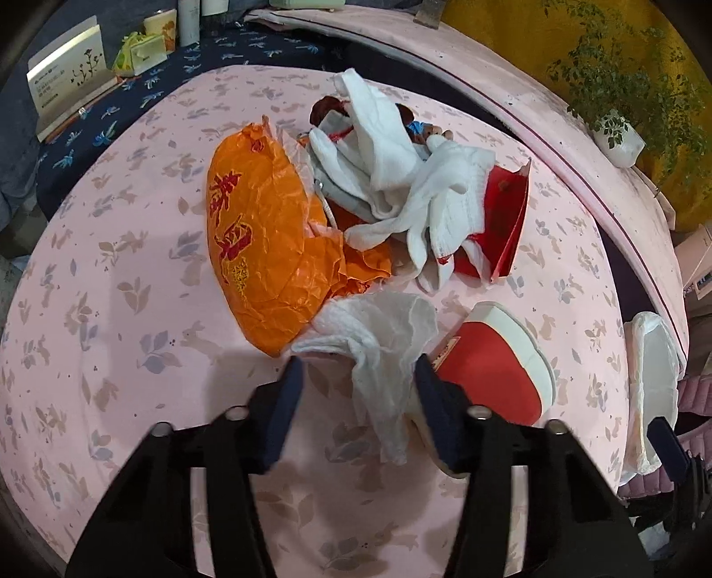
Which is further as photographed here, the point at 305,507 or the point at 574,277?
the point at 574,277

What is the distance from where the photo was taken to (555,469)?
4.5 centimetres

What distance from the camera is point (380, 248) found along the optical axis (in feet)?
0.492

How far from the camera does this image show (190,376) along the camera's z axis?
0.424 feet

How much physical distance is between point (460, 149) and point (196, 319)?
0.576 feet

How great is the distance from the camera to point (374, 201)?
14.7 centimetres

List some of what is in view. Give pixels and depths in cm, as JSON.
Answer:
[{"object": "orange plastic bag", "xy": [263, 248], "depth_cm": 11.5}, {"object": "crumpled white tissue", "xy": [378, 337], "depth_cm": 12.2}, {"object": "red folded box", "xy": [498, 226], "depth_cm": 16.0}, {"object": "red-and-white carton", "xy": [494, 373], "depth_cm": 12.5}]

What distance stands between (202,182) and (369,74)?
0.580 metres

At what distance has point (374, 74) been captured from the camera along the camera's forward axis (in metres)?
0.509

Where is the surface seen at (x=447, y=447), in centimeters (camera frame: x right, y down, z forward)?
(2.7, 4.7, 6.8)

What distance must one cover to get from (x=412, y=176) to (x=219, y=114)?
0.252m

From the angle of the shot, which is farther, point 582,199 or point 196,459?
point 582,199

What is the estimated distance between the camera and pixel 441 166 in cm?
11.4

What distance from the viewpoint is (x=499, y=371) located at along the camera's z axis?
0.414 ft

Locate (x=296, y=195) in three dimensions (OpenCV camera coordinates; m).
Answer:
(-0.027, -0.043, 0.118)

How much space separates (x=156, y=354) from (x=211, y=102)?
30.2 cm

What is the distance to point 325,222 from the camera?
12.3 cm

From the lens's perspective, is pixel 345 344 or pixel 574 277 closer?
pixel 345 344
